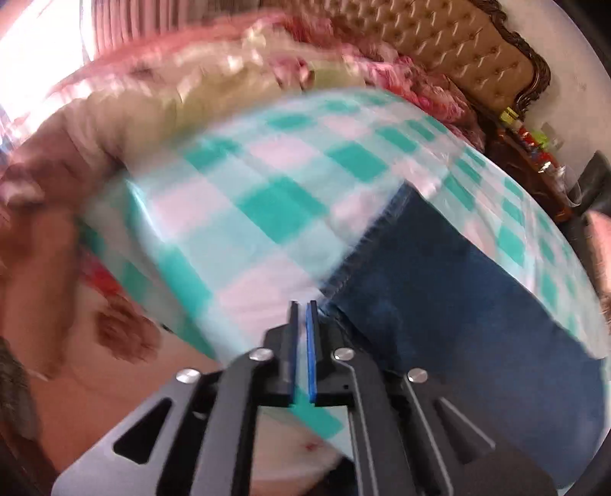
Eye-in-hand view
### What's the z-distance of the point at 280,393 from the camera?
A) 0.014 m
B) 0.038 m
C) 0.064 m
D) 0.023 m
C) 0.064 m

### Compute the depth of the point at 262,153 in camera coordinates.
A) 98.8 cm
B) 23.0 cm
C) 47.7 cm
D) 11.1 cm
B) 23.0 cm

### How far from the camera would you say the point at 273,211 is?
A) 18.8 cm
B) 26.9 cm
A) 18.8 cm

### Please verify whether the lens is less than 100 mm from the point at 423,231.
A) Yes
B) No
B) No

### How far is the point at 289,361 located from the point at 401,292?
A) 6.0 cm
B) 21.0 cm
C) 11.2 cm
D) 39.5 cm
C) 11.2 cm

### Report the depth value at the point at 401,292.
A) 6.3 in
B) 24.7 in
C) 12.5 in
A) 6.3 in

